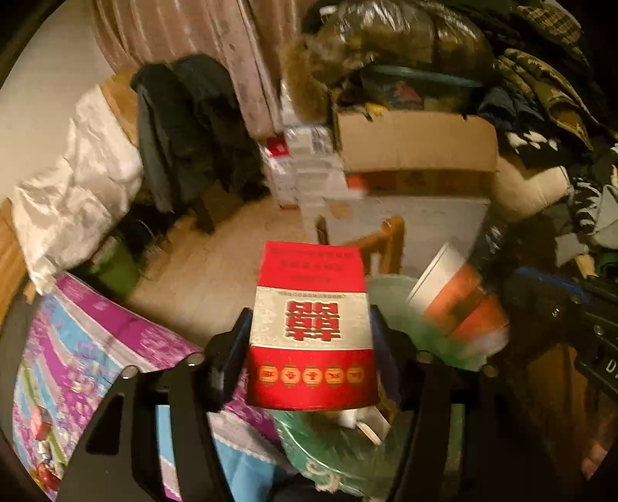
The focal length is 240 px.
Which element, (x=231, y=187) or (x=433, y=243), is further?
(x=231, y=187)

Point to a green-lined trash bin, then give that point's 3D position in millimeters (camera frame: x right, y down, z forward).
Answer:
(348,448), at (44, 229, 208)

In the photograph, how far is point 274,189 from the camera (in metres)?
1.276

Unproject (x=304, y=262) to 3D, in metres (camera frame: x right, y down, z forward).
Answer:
(-0.004, 0.004, 0.125)

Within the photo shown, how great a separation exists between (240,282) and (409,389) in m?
1.056

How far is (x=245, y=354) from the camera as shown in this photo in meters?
0.093

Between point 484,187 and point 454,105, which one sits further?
point 484,187

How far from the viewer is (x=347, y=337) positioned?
3.95 inches

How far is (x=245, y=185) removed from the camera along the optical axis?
144.4 cm

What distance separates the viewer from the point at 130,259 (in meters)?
1.065

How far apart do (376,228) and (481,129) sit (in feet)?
1.343

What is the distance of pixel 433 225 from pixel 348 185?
274mm

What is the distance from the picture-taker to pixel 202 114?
0.811m

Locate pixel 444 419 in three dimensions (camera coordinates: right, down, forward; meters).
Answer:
(0.037, 0.046, 0.046)

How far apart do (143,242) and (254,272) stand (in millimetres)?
788

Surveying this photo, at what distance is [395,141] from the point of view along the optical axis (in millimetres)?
439

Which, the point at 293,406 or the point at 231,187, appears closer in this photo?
the point at 293,406

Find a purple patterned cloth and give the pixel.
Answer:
[89, 348]

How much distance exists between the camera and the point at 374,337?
0.325ft
